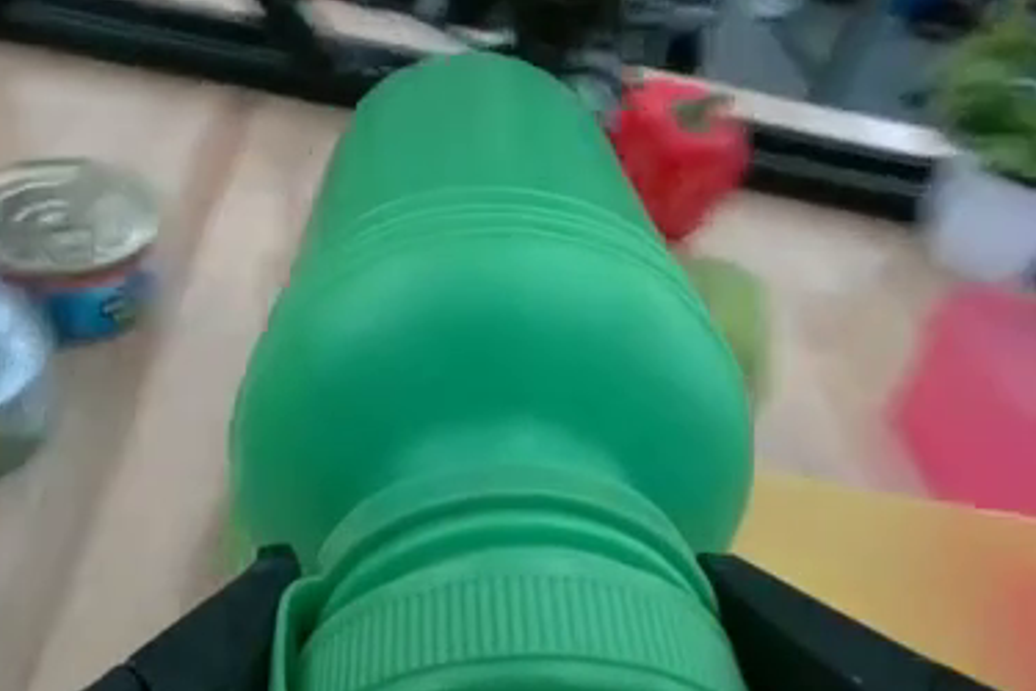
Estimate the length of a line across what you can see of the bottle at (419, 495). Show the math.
Real size ≈ 6.6 cm
Edge pixels: (235, 503), (748, 481)
Size in pixels = √((748 − 235)² + (503 − 481)²) = 513 px
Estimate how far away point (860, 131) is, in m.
0.70
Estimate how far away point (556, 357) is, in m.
0.10
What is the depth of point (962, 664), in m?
0.34
